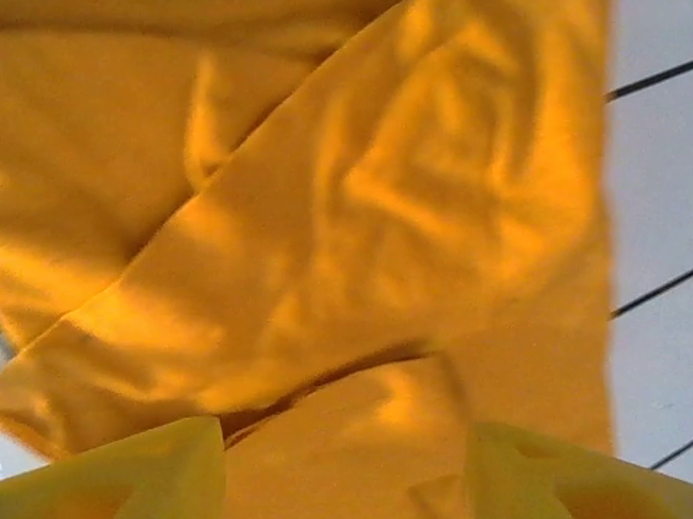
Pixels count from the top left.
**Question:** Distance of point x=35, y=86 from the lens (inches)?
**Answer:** 6.1in

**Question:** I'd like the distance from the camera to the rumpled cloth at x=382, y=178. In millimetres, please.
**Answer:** 194mm

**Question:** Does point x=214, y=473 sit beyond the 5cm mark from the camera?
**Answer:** yes

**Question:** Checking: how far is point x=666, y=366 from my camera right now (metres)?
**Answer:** 0.292m

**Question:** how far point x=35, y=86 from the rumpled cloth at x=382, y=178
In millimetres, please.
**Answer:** 108mm

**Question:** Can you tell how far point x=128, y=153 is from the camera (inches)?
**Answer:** 6.6in

